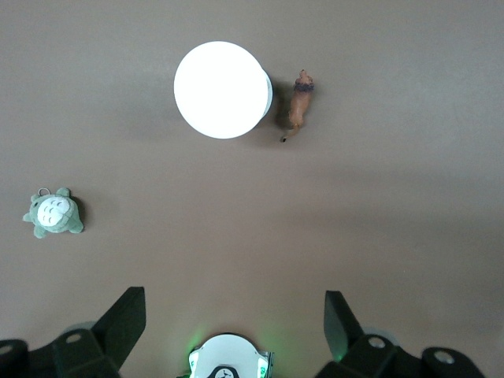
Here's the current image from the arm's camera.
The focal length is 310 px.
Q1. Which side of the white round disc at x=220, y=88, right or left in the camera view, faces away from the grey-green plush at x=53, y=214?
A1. right

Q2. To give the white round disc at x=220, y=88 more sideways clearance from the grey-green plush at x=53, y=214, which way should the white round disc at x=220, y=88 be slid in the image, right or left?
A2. right

